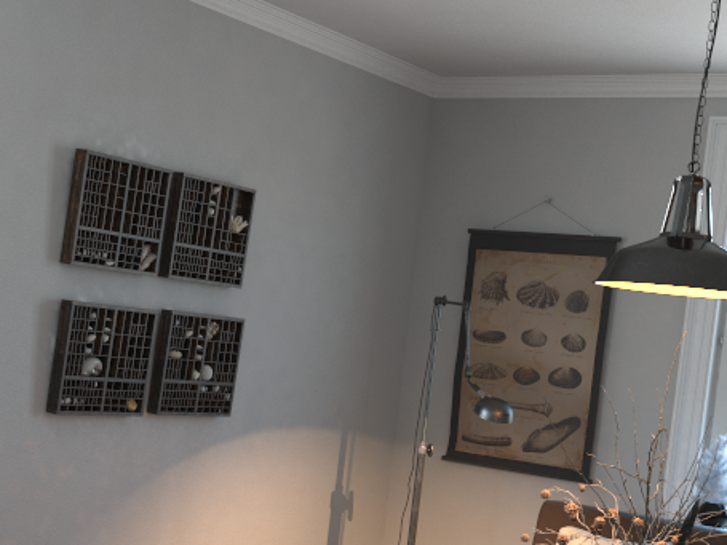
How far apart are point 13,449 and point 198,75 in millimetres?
1684

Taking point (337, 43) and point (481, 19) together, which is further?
point (337, 43)

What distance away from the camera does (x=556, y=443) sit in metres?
6.60

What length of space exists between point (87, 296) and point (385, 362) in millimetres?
2138

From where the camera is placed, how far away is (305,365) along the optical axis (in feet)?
21.1

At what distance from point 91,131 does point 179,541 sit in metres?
1.73

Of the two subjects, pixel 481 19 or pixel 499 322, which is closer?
pixel 481 19

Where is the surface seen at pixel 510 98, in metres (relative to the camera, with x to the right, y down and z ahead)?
(0.70, -0.83, 6.97)

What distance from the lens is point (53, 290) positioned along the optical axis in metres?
5.07

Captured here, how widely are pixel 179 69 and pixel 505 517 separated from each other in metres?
2.67

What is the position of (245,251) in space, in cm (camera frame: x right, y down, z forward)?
(-49, -8, 589)

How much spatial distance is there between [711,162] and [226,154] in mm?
2153

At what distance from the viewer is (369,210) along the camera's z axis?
22.2 feet

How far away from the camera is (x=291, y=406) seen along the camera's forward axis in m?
6.35

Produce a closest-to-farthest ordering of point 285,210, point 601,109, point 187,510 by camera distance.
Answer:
1. point 187,510
2. point 285,210
3. point 601,109

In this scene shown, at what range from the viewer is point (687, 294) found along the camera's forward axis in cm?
444

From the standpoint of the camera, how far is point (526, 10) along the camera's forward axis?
5.56 meters

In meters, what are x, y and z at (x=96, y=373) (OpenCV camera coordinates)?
(-0.99, 0.37, 5.21)

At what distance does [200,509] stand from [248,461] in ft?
1.17

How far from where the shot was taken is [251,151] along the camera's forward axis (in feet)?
19.7

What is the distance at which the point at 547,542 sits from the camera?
5933 mm

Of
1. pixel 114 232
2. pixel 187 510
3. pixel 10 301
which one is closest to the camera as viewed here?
pixel 10 301

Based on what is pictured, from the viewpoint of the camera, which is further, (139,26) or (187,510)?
(187,510)
